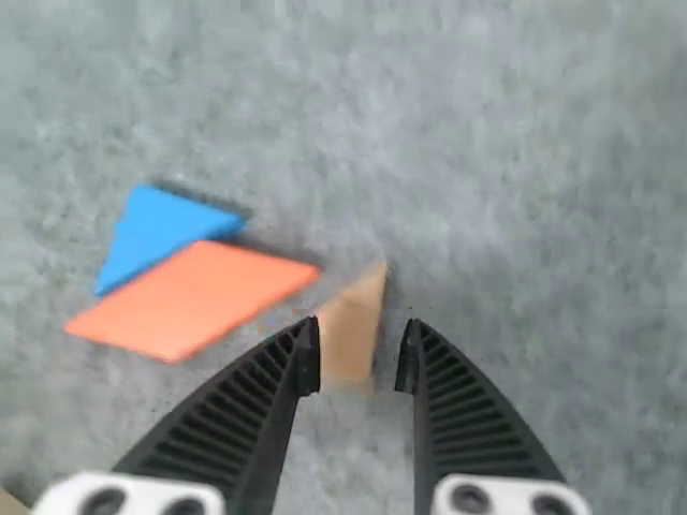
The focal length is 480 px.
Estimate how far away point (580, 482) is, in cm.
12.6
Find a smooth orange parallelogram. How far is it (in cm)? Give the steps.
Position in the image: (183, 305)
Endpoints: (167, 259), (215, 339)
Span in pixels = sqrt((215 - 167)**2 + (339 - 259)**2) = 93 px
Physical span ~ 2.7 cm
Distance = focal length * physical span / span in pixels = 480 * 2.7 / 93 = 13.9 cm
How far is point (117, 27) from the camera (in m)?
0.160
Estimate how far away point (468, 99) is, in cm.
14.2
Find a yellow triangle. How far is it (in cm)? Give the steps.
Position in the image: (349, 317)
Endpoints: (316, 316), (378, 325)
Span in pixels = sqrt((378 - 316)**2 + (325 - 316)**2) = 63 px
Physical span ~ 1.8 cm
Distance = focal length * physical span / span in pixels = 480 * 1.8 / 63 = 13.7 cm
